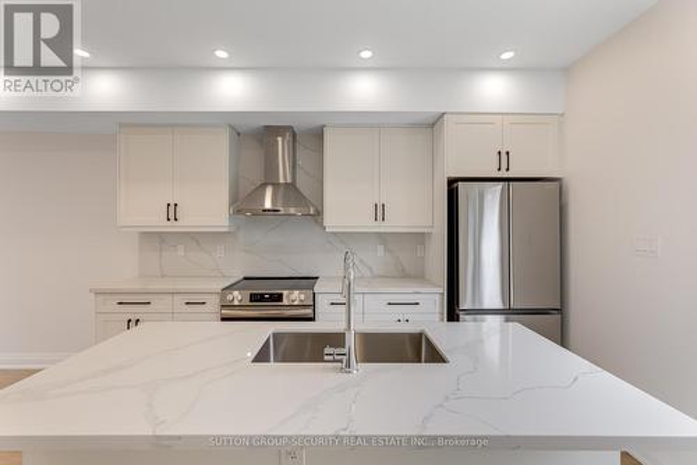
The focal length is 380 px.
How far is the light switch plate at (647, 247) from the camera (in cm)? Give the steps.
Edges: (633, 246), (660, 246)
Real size ~ 15.5 cm
Size in pixels = 660 - 633 = 27 px
Distance = focal length * real size / size in pixels = 380 * 15.5 / 27 = 218.1 cm
